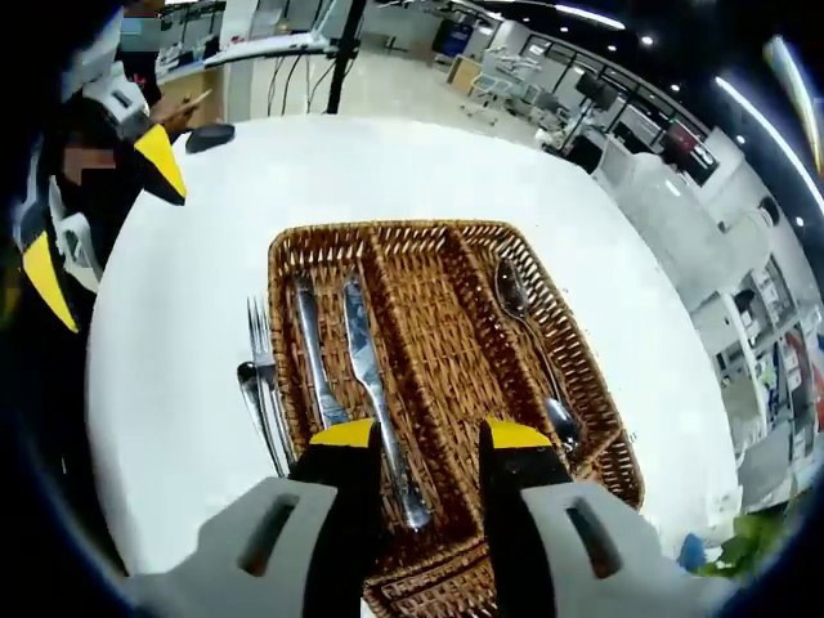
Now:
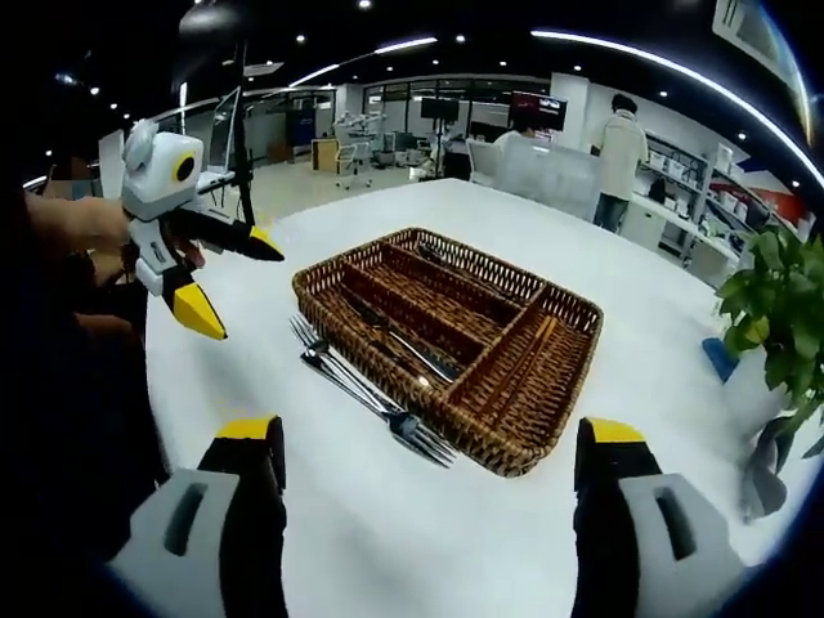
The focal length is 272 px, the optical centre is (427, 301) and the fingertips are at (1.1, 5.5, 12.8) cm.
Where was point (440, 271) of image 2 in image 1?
[500, 324]
